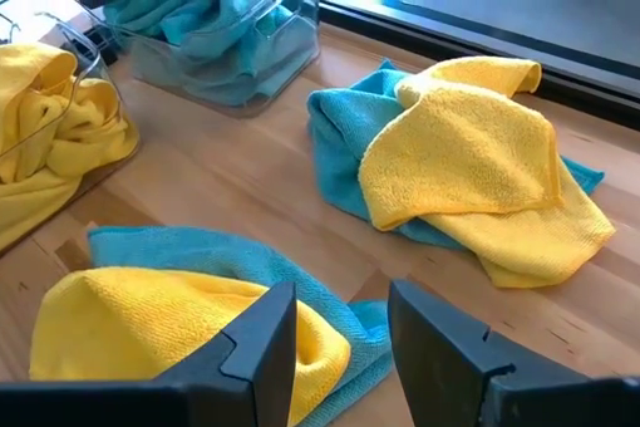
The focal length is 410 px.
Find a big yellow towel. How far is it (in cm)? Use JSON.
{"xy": [464, 168], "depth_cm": 29.0}
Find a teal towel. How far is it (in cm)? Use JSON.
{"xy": [239, 52], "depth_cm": 41.8}
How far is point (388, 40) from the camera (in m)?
0.467
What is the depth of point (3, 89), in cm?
33.7
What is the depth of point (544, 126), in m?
0.292
